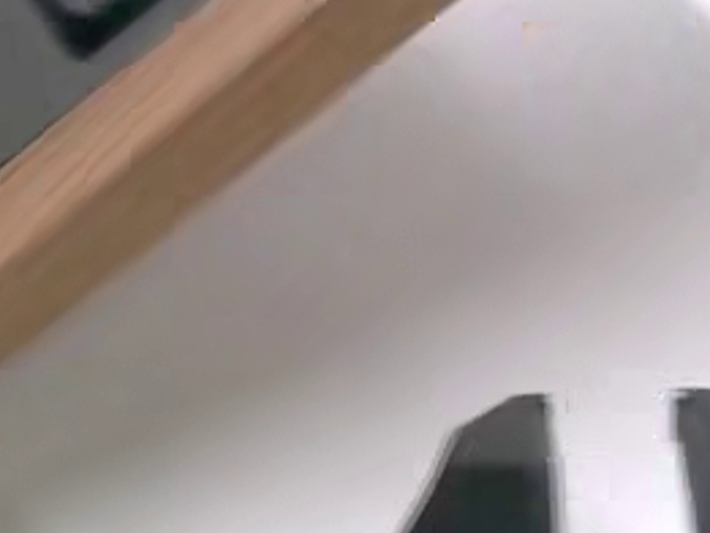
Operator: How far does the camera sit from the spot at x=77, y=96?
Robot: 0.119 metres
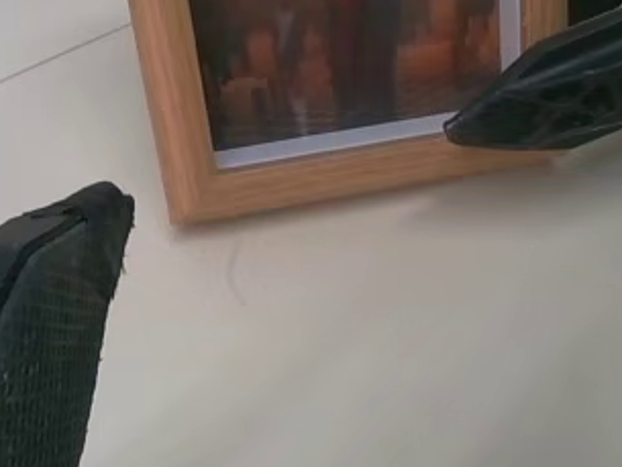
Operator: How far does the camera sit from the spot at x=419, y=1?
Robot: 0.224 metres
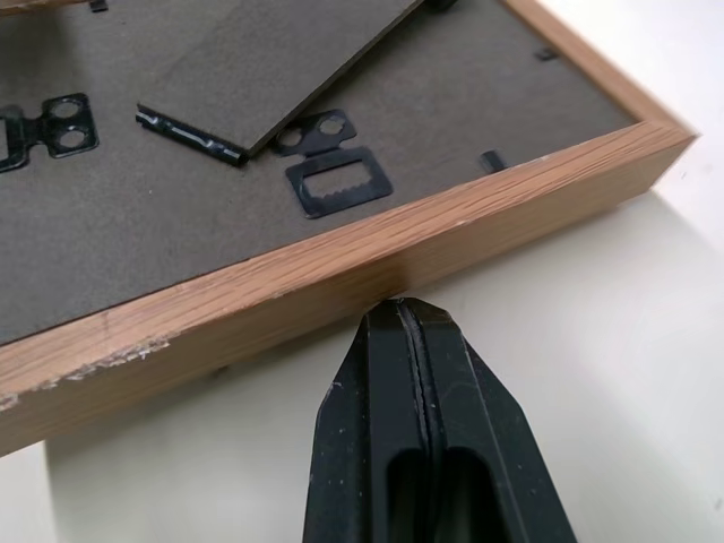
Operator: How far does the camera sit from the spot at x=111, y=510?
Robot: 0.090 metres
